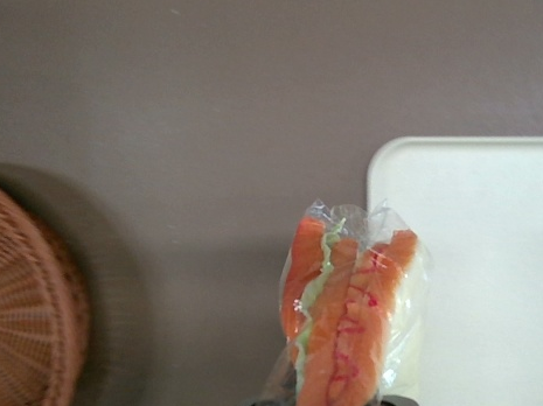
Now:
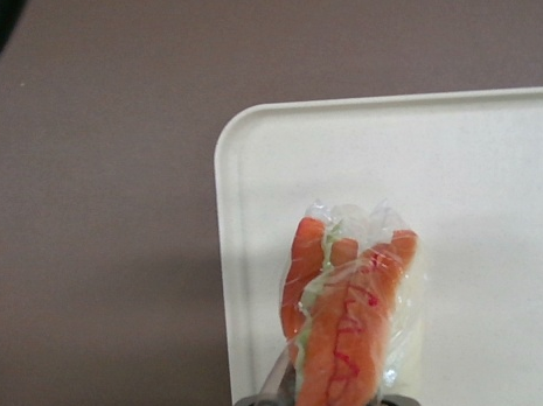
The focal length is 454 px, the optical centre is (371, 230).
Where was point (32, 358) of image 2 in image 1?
[209, 318]
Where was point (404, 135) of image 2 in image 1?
[512, 166]
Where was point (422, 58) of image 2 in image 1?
[529, 110]
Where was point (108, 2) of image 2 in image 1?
[290, 52]
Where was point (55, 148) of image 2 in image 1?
[240, 159]
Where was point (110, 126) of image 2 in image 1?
[284, 145]
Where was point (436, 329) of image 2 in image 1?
[525, 311]
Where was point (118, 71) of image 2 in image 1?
[294, 104]
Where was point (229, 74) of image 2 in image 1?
[381, 111]
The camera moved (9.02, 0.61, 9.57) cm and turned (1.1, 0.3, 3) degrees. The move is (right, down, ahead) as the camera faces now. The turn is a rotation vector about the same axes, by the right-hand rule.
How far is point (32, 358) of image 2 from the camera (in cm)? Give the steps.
Same point in image 1: (209, 318)
Lens distortion: small
With the camera's turn undone = (209, 318) rotated by (-1.1, -0.3, -3) degrees = (211, 336)
Shift in x = 211 - 32 = 179 px
Pixels from centre = 211 - 371 = -160 px
Depth = (focal length * move right - pixels from centre * move ahead) / shift = (454 * 9.02 - (-160) * 9.57) / 179 = (4095.08 - (-1531.2)) / 179 = 5626.28 / 179 = 31.4 cm
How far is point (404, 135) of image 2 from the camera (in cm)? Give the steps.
Same point in image 1: (512, 166)
Lens distortion: small
With the camera's turn undone = (512, 166) rotated by (-1.1, -0.3, -3) degrees = (506, 168)
Shift in x = 506 - 404 = 102 px
Pixels from centre = 506 - 371 = 135 px
Depth = (focal length * move right - pixels from centre * move ahead) / shift = (454 * 9.02 - 135 * 9.57) / 102 = (4095.08 - 1291.95) / 102 = 2803.13 / 102 = 27.5 cm
